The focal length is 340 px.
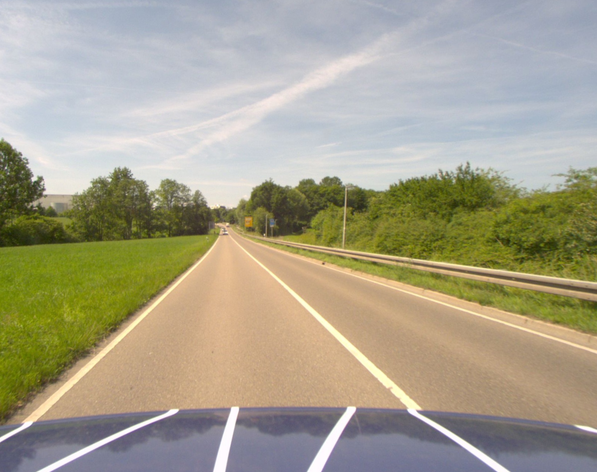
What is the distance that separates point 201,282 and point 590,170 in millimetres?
17274

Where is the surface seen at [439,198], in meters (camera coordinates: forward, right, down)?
(22.78, 8.11, -2.28)

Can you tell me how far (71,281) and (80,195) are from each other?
228 ft

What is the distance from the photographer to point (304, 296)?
904 cm

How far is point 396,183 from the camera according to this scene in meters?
28.5

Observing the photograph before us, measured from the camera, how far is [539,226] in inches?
492

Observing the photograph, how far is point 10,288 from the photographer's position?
919cm

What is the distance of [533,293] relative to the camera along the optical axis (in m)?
7.30

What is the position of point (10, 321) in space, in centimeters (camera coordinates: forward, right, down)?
(545, -530, 157)

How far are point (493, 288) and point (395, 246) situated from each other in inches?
505

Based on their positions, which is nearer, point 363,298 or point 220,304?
point 220,304

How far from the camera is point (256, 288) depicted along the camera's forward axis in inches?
388

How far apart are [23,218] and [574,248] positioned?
235ft

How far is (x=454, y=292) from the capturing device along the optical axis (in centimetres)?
940

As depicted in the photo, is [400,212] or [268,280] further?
[400,212]

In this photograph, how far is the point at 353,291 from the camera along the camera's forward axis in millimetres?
10227

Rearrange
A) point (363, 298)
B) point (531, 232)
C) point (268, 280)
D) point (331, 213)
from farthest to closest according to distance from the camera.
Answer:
point (331, 213)
point (531, 232)
point (268, 280)
point (363, 298)

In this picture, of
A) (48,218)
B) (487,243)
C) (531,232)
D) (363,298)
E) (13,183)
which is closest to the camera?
(363,298)

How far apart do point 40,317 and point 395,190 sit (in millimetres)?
24969

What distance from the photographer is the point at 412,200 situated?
2482 cm

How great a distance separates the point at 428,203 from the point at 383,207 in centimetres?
382

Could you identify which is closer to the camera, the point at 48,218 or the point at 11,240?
the point at 11,240

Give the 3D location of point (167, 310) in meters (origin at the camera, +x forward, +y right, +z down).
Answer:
(7.14, -2.91, 1.63)
